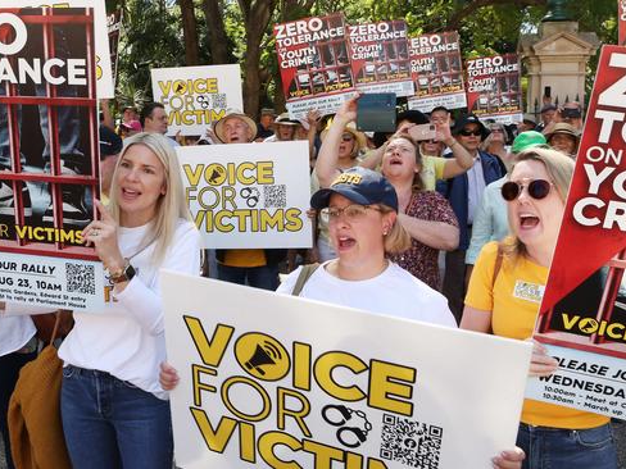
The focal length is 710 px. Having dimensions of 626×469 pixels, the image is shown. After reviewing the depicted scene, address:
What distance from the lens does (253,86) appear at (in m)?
16.8

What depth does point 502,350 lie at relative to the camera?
1869 millimetres

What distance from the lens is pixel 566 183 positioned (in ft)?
7.70

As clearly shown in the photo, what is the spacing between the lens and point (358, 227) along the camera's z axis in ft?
7.93

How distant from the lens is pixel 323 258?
4.71 metres

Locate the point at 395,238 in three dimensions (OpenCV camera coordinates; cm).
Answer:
(28, 2, 249)

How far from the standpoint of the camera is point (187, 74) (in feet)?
24.4

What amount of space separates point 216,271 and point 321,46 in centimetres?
298

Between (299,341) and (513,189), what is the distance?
87 centimetres

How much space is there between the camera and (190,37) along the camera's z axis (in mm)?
17100

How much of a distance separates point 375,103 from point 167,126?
2748 mm

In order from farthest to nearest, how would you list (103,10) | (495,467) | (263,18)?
1. (263,18)
2. (103,10)
3. (495,467)

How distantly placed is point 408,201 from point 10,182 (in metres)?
2.15

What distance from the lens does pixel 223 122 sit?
6520mm

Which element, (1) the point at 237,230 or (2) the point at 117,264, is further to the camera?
(1) the point at 237,230

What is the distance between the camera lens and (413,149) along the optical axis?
400 cm

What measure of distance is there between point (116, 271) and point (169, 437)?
689 millimetres

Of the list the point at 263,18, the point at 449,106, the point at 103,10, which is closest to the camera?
the point at 103,10

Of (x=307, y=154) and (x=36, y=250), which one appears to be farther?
(x=307, y=154)

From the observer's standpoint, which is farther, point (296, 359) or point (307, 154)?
point (307, 154)

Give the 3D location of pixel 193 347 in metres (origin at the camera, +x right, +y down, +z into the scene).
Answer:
(-0.39, 0.37, 2.29)

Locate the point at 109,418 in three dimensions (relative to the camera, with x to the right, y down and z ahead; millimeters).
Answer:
(-736, 667, 2550)

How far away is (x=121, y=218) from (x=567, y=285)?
1580 mm
